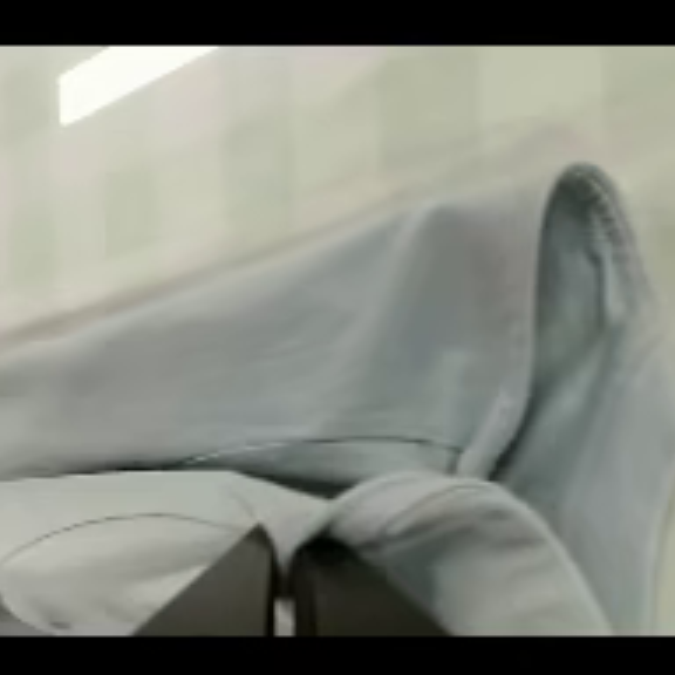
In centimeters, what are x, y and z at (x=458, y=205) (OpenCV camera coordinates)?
(3.8, -4.2, 26.2)

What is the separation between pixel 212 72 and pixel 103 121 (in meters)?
0.072

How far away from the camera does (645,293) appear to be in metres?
0.242

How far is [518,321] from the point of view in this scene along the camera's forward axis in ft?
0.848

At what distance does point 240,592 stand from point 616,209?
0.166 m

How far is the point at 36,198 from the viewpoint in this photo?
1.367 ft

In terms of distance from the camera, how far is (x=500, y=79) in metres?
0.273

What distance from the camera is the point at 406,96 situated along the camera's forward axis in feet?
0.962

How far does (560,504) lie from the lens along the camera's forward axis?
0.248 metres

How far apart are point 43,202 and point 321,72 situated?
0.586 ft

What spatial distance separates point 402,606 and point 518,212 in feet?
0.505

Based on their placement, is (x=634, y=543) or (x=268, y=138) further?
(x=268, y=138)

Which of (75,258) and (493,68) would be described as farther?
(75,258)

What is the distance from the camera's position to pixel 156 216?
36.4 cm

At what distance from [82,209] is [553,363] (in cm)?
24.9

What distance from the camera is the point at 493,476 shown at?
0.258 meters

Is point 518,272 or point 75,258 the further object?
point 75,258

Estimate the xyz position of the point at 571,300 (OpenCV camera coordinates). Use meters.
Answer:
(0.071, -0.011, 0.254)

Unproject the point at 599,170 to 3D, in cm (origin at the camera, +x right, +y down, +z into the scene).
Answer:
(7.8, -4.9, 25.0)

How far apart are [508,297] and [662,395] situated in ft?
0.176

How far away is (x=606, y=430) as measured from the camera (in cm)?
24.4
